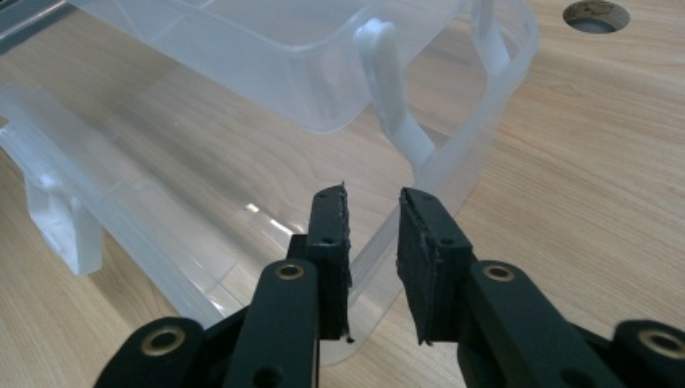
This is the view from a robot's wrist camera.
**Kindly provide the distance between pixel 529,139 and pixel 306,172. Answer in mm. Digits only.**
158

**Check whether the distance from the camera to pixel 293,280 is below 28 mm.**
no

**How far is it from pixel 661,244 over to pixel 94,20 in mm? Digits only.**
594

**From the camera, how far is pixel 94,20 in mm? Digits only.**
434

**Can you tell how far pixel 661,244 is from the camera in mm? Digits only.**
192

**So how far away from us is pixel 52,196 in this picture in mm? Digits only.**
151

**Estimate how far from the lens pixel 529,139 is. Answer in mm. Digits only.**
243

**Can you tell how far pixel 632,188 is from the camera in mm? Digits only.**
212

